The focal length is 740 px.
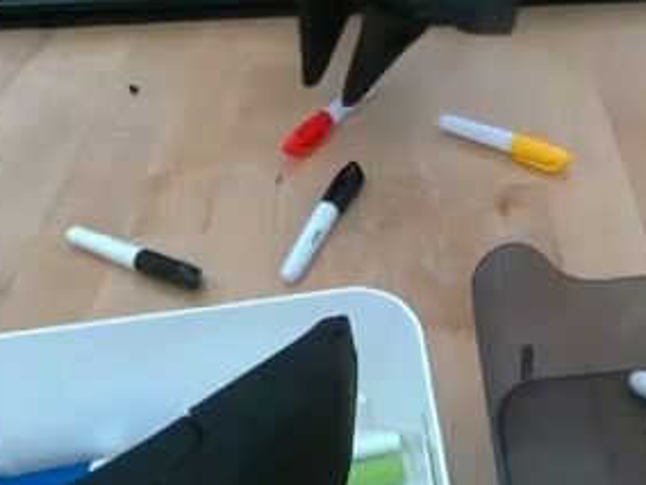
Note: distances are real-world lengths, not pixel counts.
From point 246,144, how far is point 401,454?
238 mm

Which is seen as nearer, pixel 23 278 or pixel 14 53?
pixel 23 278

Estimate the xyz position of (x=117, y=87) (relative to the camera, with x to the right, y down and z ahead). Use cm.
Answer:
(-13.7, -10.6, 52.7)

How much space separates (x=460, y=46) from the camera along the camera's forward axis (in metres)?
0.512

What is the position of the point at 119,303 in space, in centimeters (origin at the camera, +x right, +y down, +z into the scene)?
(-9.8, 3.0, 38.5)

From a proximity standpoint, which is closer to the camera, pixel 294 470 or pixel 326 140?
pixel 294 470

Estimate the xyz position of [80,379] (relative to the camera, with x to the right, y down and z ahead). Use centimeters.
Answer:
(-8.6, 4.9, 28.5)

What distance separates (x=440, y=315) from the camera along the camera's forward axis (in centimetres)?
34.9

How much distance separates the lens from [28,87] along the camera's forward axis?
0.540 m

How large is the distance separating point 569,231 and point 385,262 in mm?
99

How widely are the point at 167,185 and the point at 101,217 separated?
0.040 metres

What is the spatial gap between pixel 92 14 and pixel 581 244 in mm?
417

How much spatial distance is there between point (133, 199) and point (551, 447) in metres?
0.271

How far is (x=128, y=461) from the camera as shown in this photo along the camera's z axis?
7.0cm

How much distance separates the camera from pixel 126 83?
528 millimetres

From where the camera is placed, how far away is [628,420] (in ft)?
0.961

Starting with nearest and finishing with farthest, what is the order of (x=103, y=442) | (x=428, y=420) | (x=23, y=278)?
(x=428, y=420), (x=103, y=442), (x=23, y=278)

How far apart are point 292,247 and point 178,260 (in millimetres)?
57

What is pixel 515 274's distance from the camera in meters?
0.268

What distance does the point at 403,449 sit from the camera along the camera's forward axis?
0.289m

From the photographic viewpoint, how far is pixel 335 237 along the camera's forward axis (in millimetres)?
397

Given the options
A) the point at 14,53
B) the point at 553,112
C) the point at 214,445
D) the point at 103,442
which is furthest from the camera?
the point at 14,53

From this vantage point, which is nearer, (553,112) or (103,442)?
(103,442)
